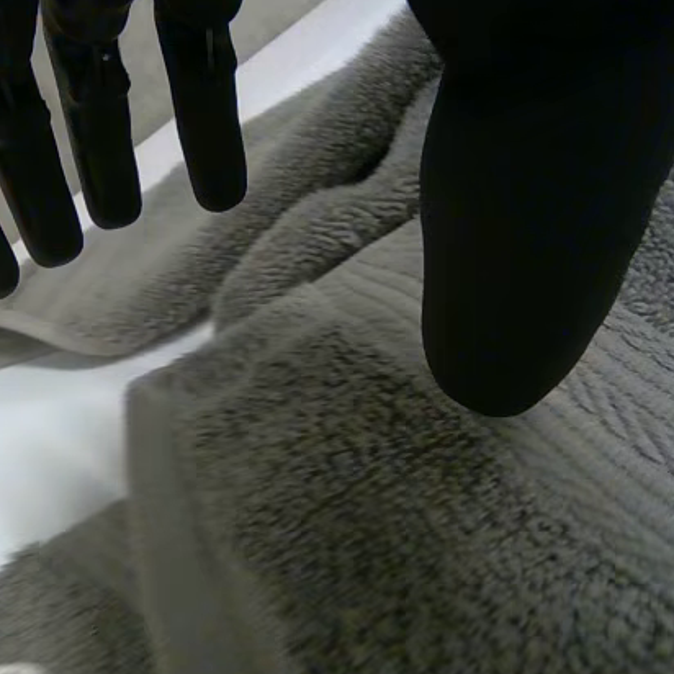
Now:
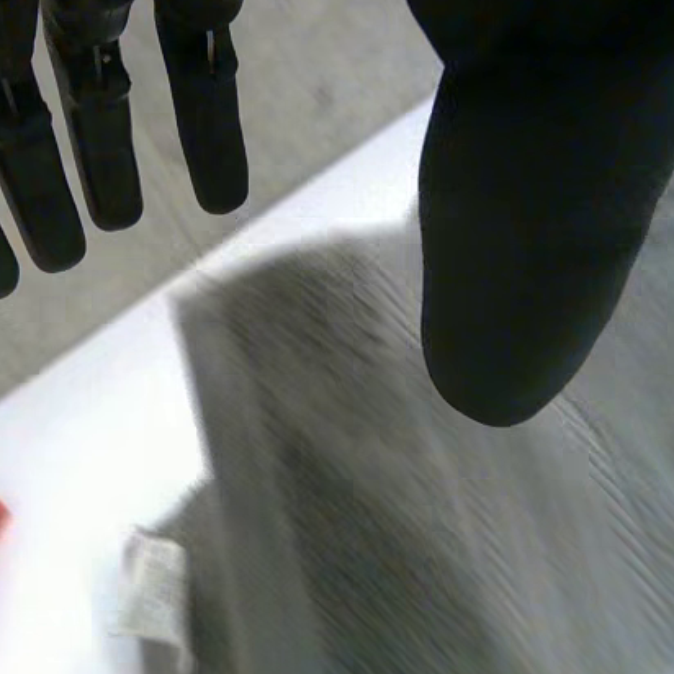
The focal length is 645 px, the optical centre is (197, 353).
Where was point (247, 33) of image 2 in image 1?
out of view
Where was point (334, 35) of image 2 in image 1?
out of view
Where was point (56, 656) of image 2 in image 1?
out of view
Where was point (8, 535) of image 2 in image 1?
out of view
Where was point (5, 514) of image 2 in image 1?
out of view
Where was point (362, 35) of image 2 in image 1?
out of view
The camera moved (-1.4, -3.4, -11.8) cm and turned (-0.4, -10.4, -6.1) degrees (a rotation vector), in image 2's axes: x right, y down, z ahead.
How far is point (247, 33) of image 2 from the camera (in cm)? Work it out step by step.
Same point in image 1: out of view, so can't triangulate
Depth by eye ≈ 68.2 cm
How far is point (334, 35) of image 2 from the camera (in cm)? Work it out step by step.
Same point in image 1: out of view, so can't triangulate
Depth by eye ≈ 72.1 cm
